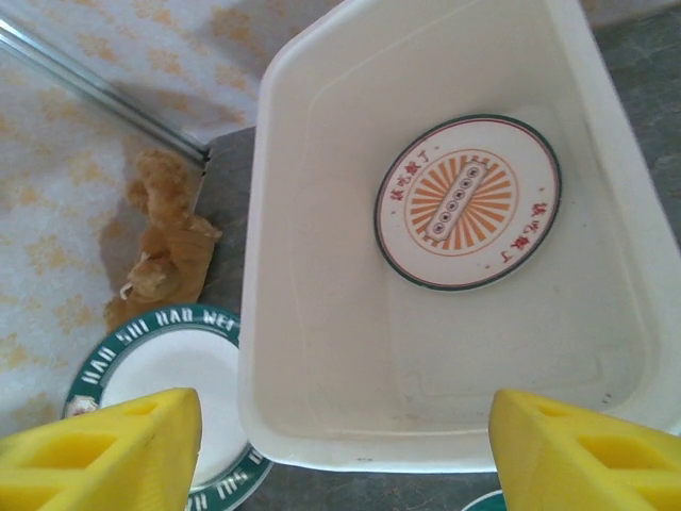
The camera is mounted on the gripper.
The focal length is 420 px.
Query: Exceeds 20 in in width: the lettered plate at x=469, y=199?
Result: Nope
